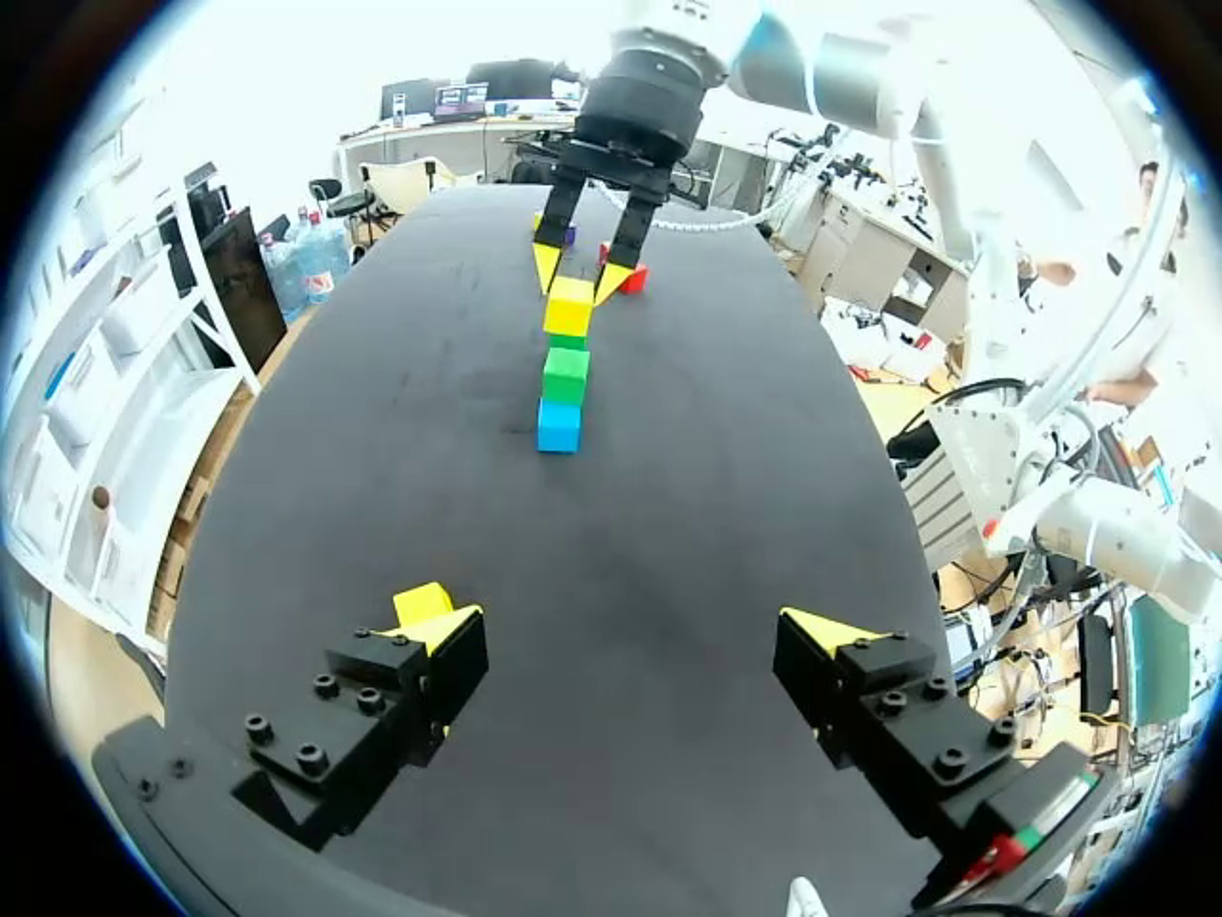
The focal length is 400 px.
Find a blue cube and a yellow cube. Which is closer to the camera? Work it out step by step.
Blue cube: at (558, 419), depth ≈ 29.0 cm
Yellow cube: at (569, 300), depth ≈ 25.4 cm
Depths: 25.4 < 29.0
Closer to the camera: yellow cube
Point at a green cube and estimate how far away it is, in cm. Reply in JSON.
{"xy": [566, 367], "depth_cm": 28.0}
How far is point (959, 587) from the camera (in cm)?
111.0
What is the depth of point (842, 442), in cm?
37.4
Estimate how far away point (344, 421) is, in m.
0.291
